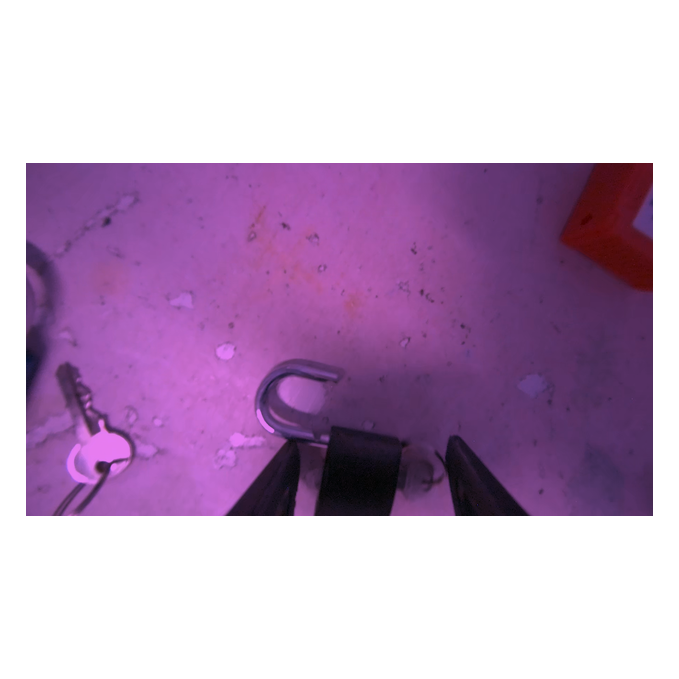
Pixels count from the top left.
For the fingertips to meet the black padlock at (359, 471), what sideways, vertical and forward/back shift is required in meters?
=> 0.003 left, then 0.002 down, then 0.006 back
